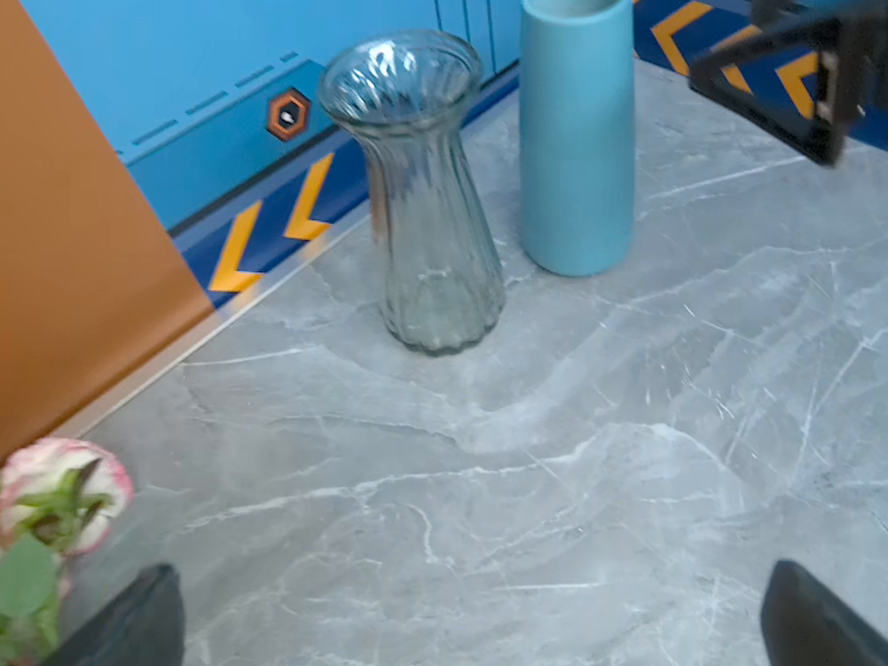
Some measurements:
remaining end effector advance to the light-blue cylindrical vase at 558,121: 35 centimetres
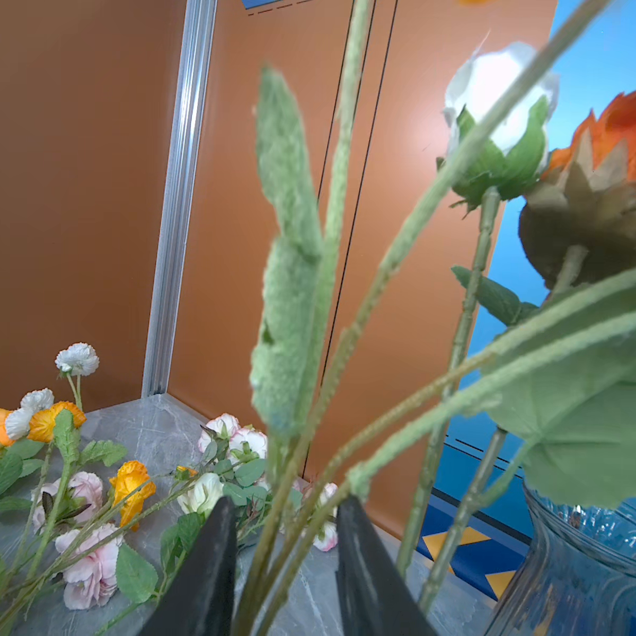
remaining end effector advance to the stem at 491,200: 9 centimetres
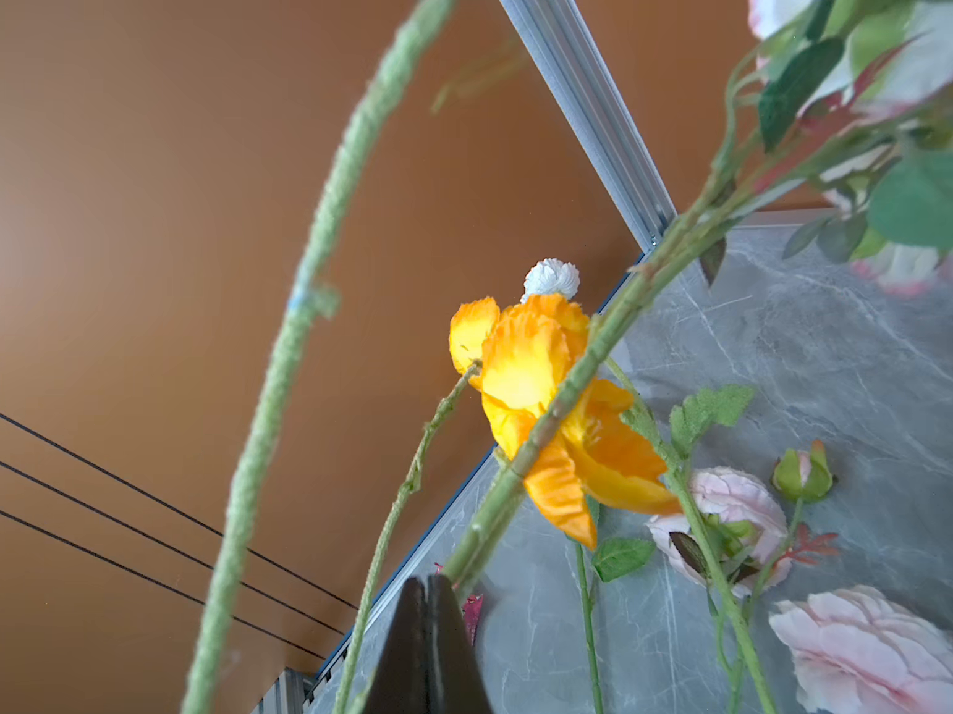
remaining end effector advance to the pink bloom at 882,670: 4 centimetres
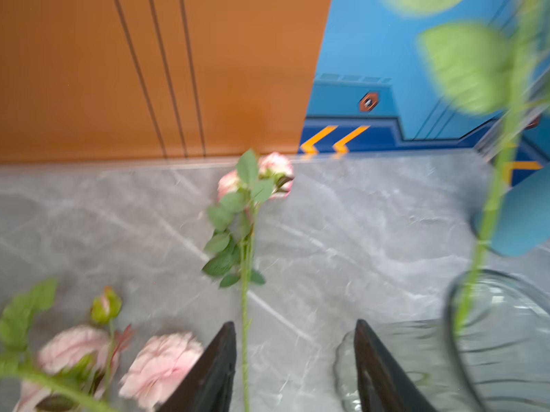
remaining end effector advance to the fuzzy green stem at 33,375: 6 centimetres
